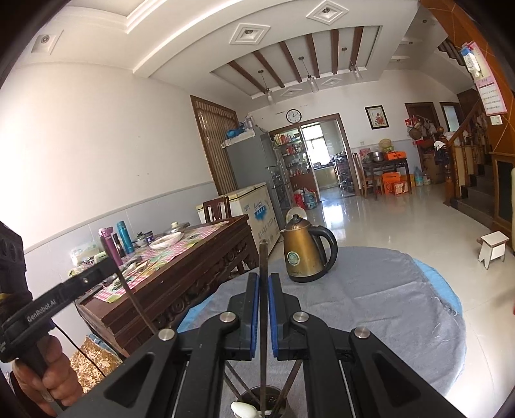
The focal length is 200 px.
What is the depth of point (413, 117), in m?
3.184
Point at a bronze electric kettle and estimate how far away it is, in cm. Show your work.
Location: (304, 253)
Opposite edges: (310, 223), (310, 281)
Size in the image = 281 - 223 = 58 px
Actual size: about 20.8 cm
Depth = focal length * actual size / size in the image = 200 * 20.8 / 58 = 71.7 cm
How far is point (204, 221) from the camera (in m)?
2.054
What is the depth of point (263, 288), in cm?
12.0
